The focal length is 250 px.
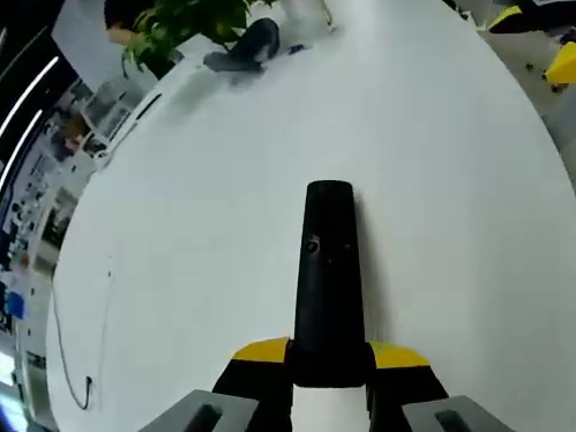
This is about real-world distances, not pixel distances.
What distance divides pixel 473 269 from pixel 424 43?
1.245ft

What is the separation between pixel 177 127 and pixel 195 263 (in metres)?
0.33

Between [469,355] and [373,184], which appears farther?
[373,184]

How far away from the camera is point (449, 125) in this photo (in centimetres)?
19.6

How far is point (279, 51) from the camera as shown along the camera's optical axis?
44.2cm

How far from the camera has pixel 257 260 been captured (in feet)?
0.70

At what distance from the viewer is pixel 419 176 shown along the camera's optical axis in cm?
18.6

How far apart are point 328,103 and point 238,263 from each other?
0.708 ft

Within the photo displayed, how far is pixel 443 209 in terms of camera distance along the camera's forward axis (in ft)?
0.54

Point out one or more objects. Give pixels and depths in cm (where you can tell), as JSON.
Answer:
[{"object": "thin cable", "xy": [88, 385]}, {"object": "white table", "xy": [435, 141], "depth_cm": 19.5}, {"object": "long black remote control", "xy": [326, 274], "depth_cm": 12.7}]

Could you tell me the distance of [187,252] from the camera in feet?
0.84

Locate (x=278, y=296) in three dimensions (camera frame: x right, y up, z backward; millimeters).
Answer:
(-9, -64, -189)

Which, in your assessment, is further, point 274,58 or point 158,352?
point 274,58

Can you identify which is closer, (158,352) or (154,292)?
(158,352)

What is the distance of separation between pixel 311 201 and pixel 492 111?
0.760ft

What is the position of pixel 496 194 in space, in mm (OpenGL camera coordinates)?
(170, 18, -146)

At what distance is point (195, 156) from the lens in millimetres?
344

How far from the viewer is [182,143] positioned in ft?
1.27
